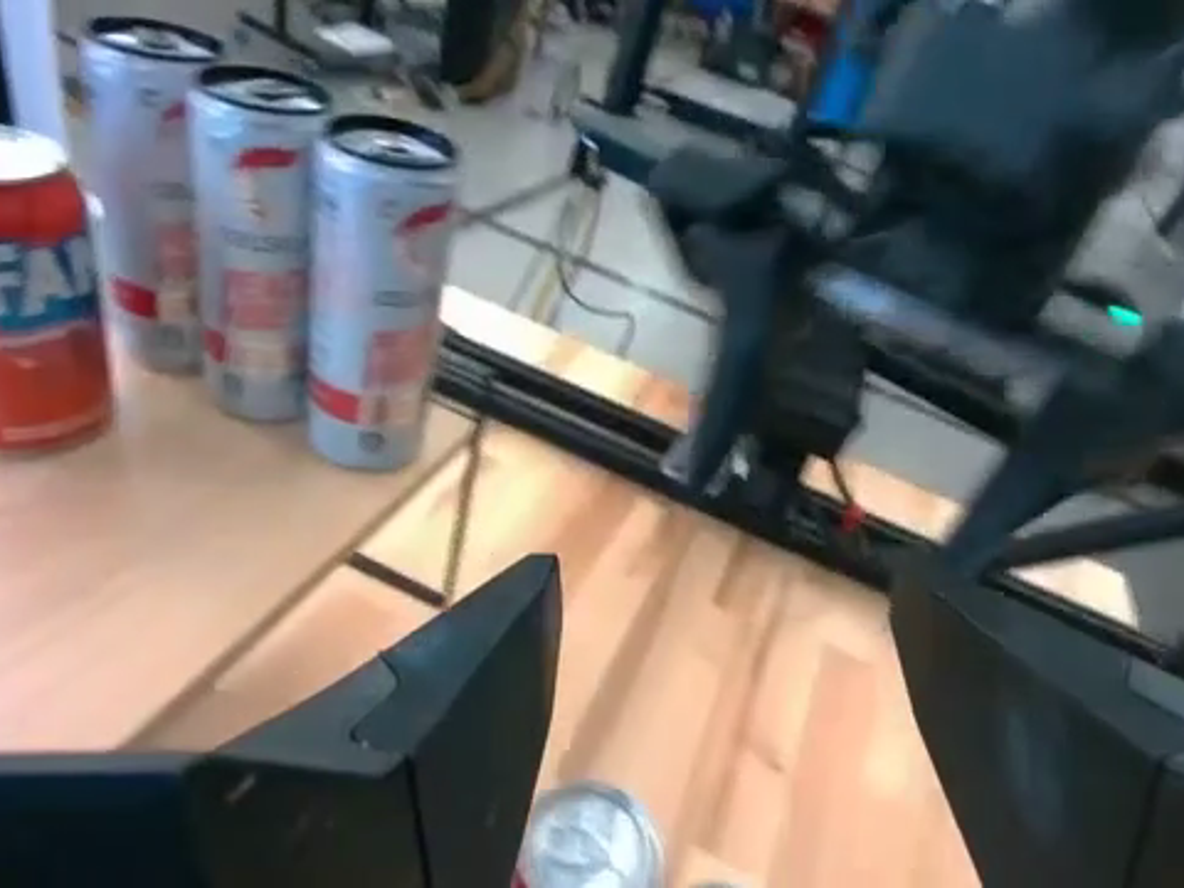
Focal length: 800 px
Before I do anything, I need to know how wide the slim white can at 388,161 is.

5.3cm.

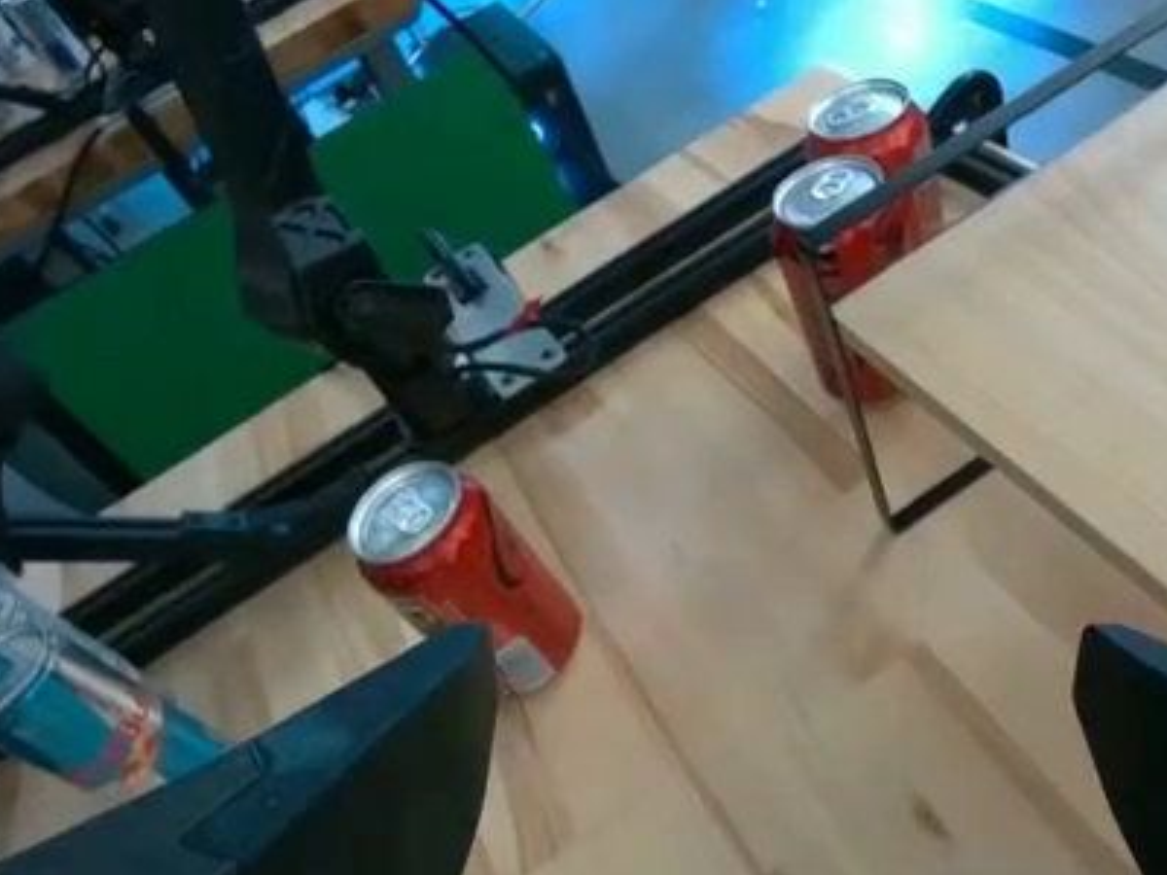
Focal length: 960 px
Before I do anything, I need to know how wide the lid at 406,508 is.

5.5cm.

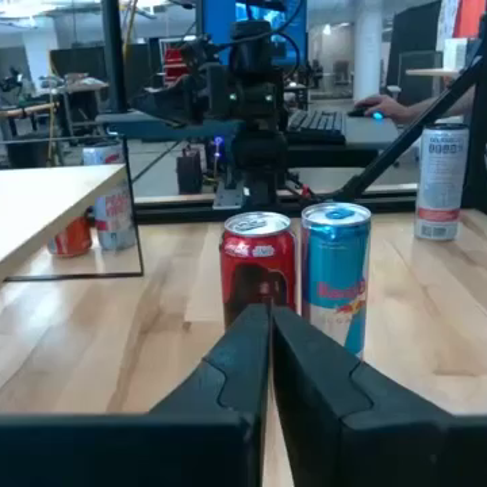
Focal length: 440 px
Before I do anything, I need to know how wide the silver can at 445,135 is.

5.4cm.

